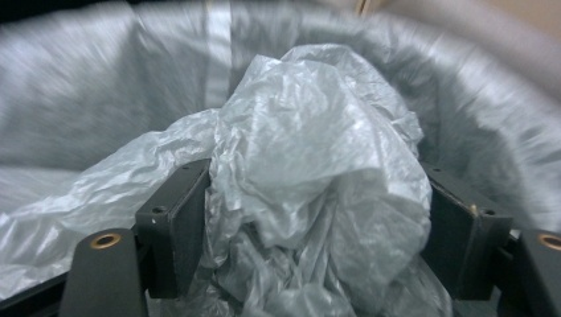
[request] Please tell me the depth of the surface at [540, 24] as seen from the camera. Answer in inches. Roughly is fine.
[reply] 42 inches
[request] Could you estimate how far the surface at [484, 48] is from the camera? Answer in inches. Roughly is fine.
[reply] 60 inches
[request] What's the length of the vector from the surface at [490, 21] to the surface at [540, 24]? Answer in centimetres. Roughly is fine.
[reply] 68 centimetres
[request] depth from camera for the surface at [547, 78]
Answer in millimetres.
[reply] 1457 millimetres
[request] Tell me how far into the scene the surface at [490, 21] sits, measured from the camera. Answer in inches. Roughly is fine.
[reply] 65 inches
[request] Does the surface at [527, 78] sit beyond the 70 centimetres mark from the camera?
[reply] Yes
